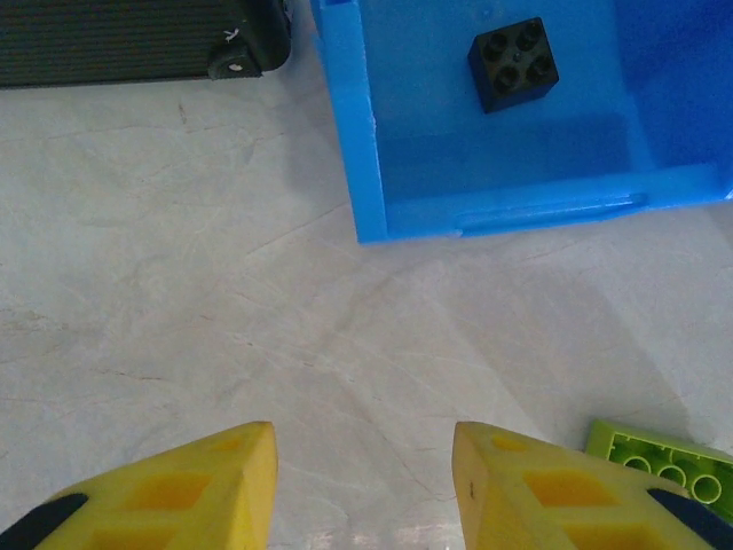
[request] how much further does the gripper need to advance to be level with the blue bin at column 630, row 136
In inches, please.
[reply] Estimated 6.3 inches.
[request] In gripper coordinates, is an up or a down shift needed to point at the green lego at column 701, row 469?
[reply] Move down.
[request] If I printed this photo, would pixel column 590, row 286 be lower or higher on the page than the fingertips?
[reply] Pixel column 590, row 286 is higher in the photo.
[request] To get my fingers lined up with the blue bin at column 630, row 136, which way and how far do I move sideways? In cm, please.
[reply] Close to 13.3 centimetres right.
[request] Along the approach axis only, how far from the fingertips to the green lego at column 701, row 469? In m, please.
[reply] 0.078 metres along the approach axis.
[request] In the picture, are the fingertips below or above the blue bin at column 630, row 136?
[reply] In the picture, the fingertips are below the blue bin at column 630, row 136.
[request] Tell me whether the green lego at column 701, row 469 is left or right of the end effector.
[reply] Right!
